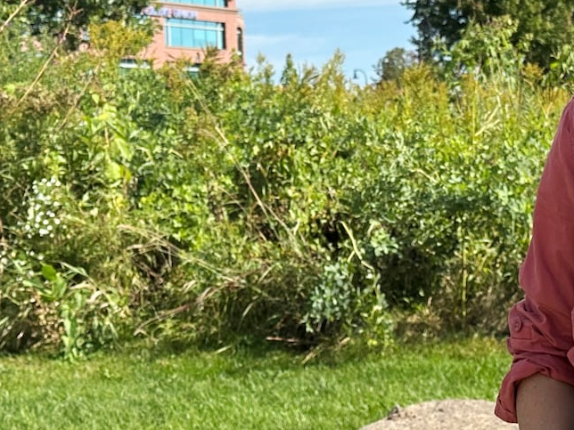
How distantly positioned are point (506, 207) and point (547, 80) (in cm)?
524

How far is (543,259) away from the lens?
189 cm

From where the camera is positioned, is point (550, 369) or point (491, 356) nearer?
point (550, 369)

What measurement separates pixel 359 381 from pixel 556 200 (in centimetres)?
528

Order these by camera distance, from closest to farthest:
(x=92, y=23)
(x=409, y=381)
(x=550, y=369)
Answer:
(x=550, y=369) → (x=409, y=381) → (x=92, y=23)

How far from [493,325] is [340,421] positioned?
217 centimetres

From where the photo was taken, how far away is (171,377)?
7.39m

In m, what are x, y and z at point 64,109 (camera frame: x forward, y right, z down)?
(9.10, -1.67, -0.80)

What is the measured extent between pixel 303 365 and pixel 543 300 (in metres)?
5.74

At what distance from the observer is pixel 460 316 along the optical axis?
8.02 meters

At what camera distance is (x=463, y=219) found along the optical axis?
7.79m

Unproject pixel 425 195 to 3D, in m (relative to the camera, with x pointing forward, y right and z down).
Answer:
(7.86, 0.93, -0.13)

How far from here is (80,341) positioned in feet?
27.0

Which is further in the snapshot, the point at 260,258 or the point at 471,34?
the point at 471,34

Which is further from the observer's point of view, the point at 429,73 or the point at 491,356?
the point at 429,73

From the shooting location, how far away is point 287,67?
33.2 ft

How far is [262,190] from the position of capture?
28.7ft

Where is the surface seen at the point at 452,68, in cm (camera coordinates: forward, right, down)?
(1193, 168, -149)

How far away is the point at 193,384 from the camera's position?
23.6 feet

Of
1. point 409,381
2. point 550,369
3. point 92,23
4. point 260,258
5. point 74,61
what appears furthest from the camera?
point 92,23

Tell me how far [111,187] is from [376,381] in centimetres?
281

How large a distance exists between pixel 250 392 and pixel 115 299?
1686 mm

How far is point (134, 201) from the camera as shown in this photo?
9020mm
